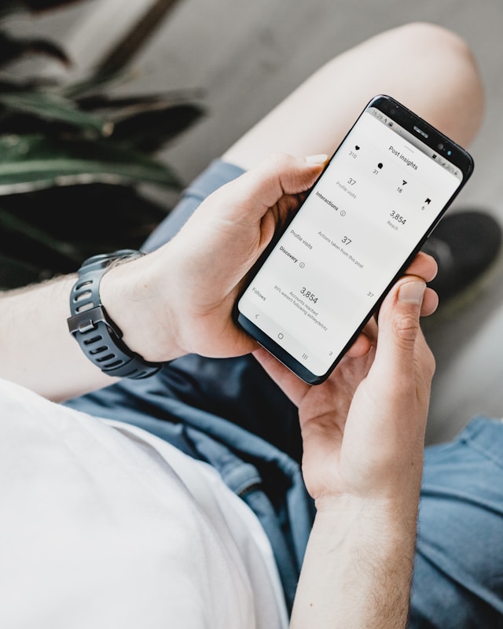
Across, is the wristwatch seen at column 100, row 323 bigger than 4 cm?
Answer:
No
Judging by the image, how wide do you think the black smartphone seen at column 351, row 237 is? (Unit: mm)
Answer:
Approx. 61 mm
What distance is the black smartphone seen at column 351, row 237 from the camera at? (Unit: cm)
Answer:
Approx. 43.7 cm
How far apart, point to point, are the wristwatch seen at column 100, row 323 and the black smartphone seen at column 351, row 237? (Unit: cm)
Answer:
Approx. 14.4 cm
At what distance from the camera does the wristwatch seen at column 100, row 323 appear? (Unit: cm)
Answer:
Approx. 46.7 cm
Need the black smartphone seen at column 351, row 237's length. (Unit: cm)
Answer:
Approx. 14.1 cm
